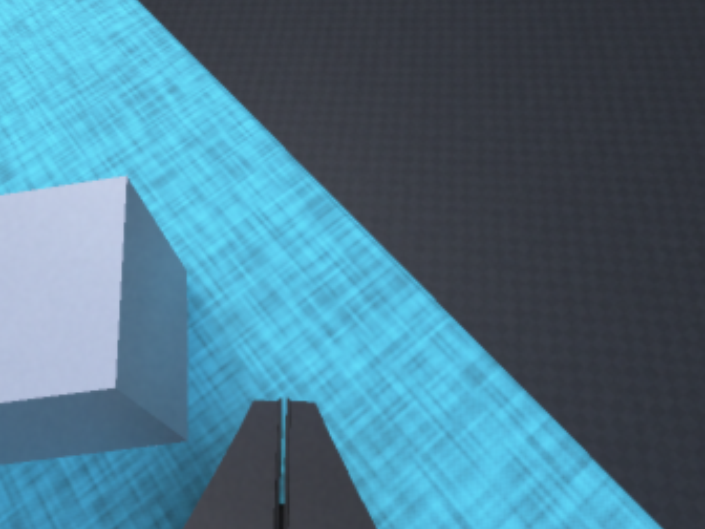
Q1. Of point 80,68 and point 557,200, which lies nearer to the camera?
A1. Point 80,68

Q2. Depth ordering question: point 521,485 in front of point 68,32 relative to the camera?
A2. Yep

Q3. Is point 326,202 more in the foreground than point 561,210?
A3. Yep

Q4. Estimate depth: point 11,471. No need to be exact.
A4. 16 cm

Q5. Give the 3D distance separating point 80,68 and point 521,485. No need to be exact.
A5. 19 cm

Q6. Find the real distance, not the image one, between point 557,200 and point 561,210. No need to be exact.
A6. 2 cm

